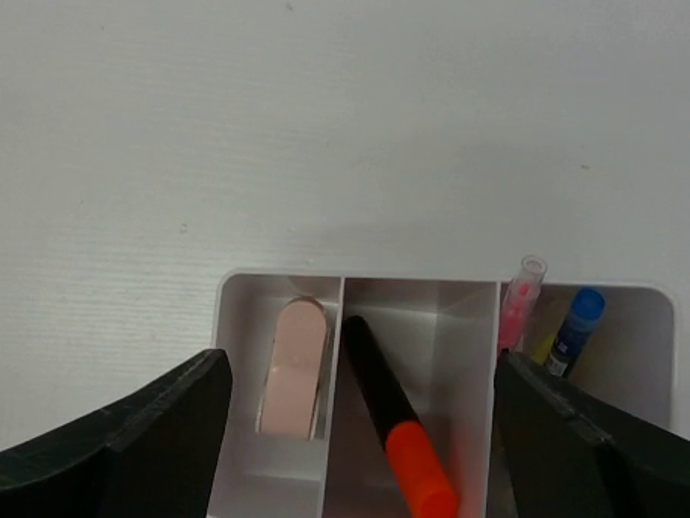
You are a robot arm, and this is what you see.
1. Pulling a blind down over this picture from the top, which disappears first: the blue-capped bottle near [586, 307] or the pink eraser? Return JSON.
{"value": "the blue-capped bottle"}
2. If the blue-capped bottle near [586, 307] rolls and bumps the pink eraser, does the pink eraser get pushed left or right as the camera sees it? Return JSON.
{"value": "left"}
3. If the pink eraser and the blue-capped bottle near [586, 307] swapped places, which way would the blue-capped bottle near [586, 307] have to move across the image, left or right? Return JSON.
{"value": "left"}
